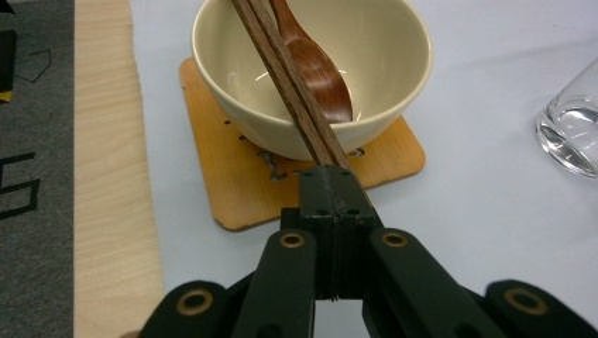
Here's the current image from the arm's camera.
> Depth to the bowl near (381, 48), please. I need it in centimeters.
19.0 cm.
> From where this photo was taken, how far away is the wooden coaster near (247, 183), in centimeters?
Maybe 18.7 cm.
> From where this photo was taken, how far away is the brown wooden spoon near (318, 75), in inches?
It's roughly 7.1 in from the lens.
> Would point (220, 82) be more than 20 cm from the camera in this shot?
nope
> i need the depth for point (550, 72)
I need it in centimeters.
That's 24.9 cm.
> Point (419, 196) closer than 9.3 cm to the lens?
nope
